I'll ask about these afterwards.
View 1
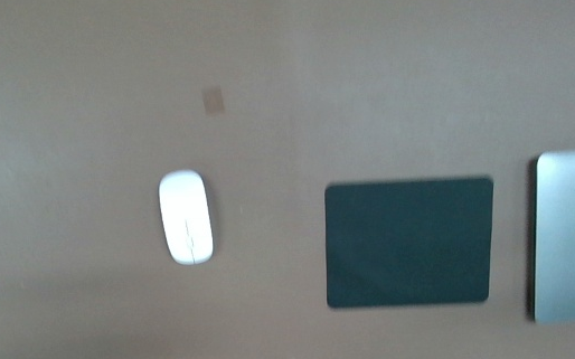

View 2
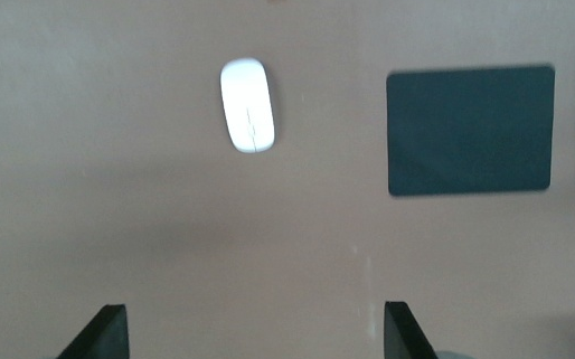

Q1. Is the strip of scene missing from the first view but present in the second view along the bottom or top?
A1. Bottom

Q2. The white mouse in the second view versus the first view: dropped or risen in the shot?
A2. Risen

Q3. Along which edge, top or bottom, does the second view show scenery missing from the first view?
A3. Bottom

